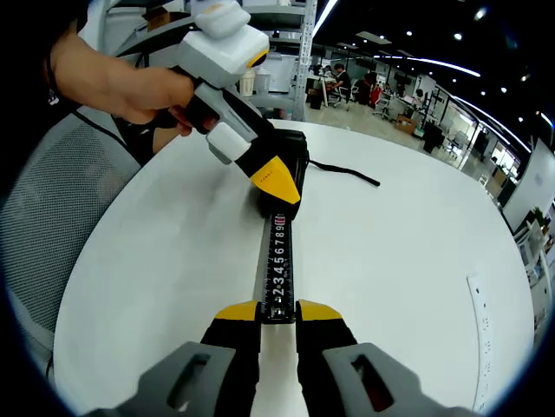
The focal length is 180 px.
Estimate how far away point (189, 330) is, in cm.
11.6
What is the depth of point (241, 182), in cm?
24.8
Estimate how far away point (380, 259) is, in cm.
17.8
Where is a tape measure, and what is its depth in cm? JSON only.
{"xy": [278, 297], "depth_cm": 12.1}
